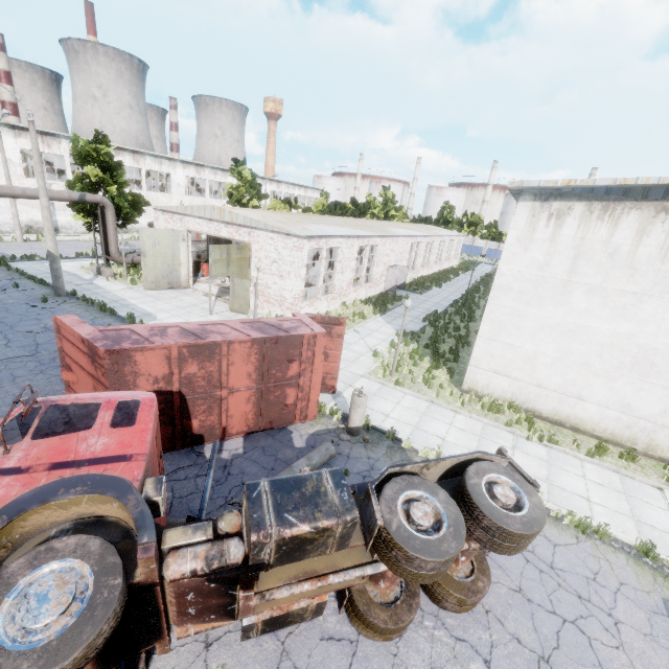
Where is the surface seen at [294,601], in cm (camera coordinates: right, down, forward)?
(-64, 422, 528)

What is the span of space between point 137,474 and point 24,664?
6.06ft

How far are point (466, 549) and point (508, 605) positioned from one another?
1.75 metres

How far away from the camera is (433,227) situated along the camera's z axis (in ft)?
178

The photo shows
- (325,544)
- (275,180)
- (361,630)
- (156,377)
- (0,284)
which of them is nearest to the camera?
(325,544)

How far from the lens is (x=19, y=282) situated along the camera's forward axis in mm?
20062

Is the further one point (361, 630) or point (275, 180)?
point (275, 180)

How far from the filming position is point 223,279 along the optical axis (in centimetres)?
2558

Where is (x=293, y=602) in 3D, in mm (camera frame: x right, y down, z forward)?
(-653, 4240, 5289)

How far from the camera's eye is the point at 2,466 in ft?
13.7

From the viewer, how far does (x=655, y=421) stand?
11109 millimetres

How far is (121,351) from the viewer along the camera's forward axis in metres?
7.39

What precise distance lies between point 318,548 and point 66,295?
21615 millimetres

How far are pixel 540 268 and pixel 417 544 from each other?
10.7 metres

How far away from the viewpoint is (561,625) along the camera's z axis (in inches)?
242

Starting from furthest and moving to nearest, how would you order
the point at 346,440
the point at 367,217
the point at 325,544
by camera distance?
1. the point at 367,217
2. the point at 346,440
3. the point at 325,544

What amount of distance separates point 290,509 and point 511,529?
3.24 m

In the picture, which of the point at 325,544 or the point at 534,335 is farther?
the point at 534,335

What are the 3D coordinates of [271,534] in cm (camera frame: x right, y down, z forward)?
(-75, 236, 395)

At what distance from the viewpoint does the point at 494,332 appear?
12930 mm

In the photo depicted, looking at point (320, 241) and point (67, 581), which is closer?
point (67, 581)

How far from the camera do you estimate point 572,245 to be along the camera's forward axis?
1106cm

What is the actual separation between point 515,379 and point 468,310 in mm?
14409
